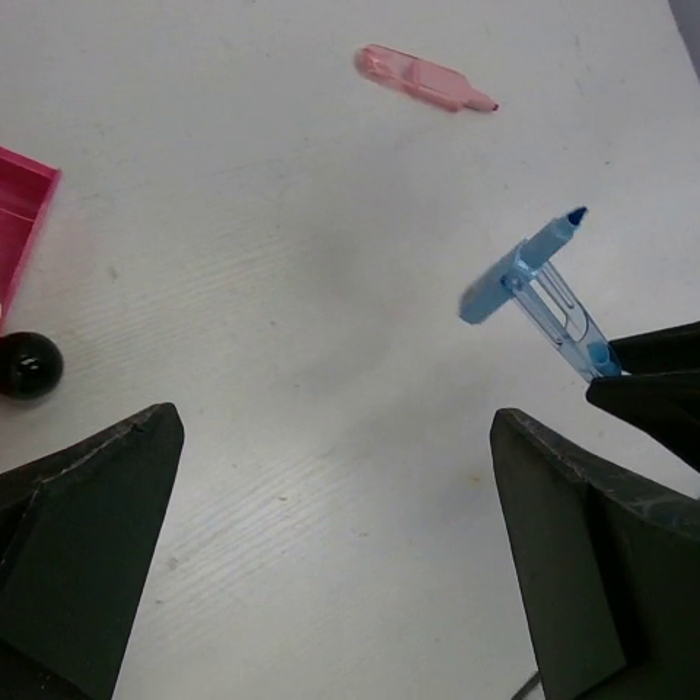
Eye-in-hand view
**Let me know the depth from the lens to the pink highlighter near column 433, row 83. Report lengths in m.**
0.400 meters

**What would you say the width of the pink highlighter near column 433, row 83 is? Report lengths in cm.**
2.9 centimeters

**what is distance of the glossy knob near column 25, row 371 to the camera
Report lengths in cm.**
24.0 centimeters

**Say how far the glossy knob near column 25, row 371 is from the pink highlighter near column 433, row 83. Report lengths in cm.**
32.0 centimeters

